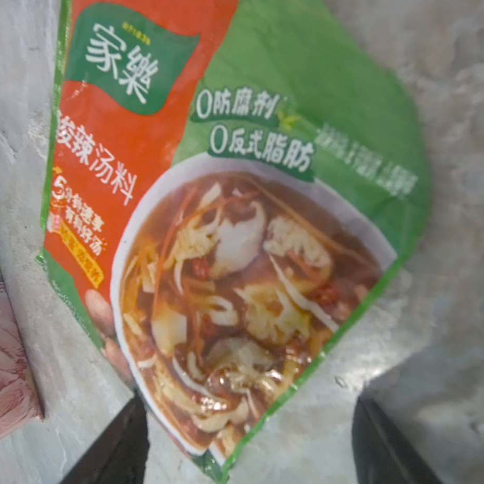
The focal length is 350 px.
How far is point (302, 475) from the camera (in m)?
0.115
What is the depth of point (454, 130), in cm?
6.8
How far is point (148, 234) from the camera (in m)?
0.110
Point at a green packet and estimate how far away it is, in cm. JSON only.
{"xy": [234, 209], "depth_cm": 9.1}
